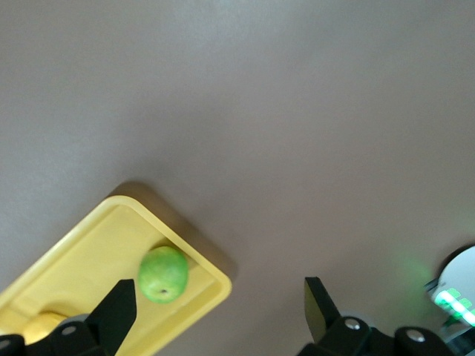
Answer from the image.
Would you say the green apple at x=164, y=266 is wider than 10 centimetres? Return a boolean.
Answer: false
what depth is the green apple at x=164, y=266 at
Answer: About 42.6 centimetres from the camera.
